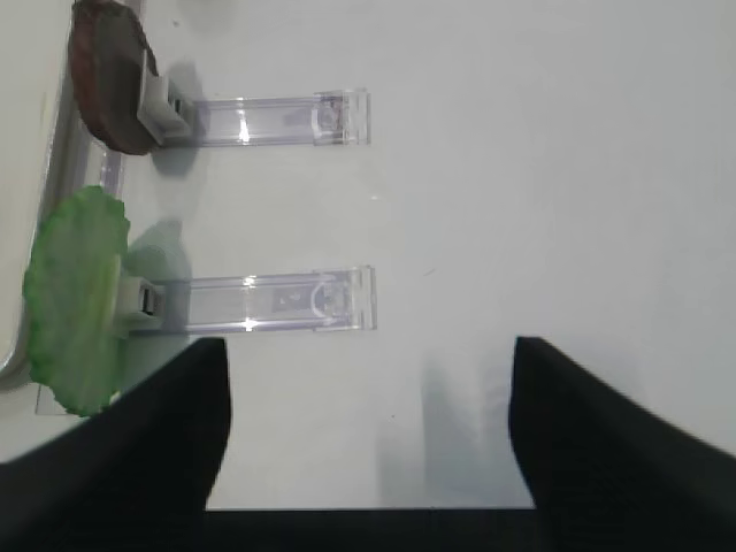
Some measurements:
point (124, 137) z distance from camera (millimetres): 324
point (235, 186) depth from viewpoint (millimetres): 367
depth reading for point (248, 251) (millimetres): 353
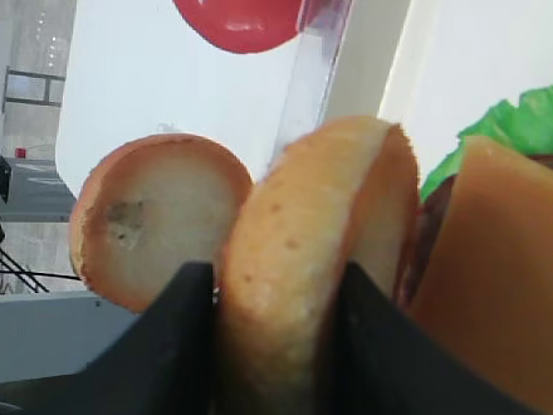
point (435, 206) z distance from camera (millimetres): 181
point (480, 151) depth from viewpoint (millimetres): 163
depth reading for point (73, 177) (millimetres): 621
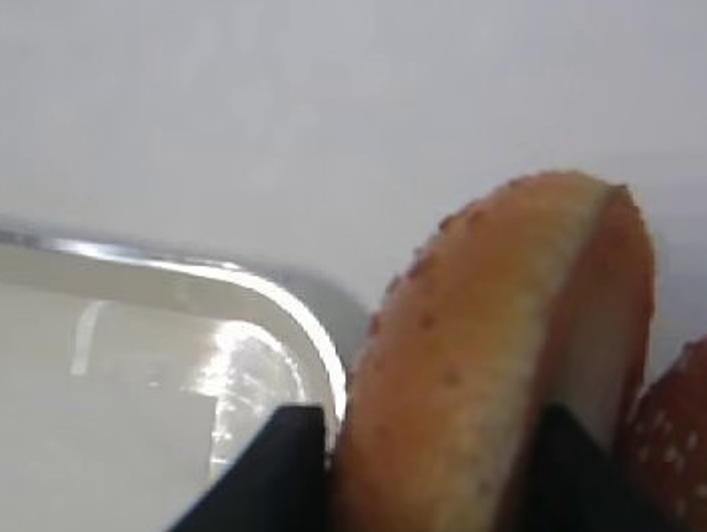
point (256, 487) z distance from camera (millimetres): 96
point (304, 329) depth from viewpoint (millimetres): 184
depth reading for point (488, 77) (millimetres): 211
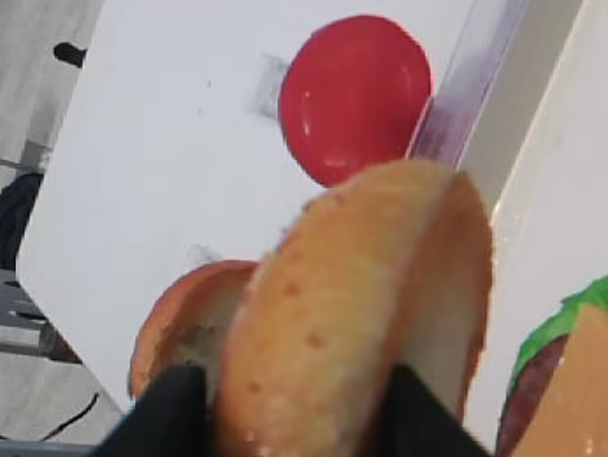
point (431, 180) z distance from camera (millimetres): 124
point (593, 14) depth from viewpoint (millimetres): 362
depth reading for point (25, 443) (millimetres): 1038
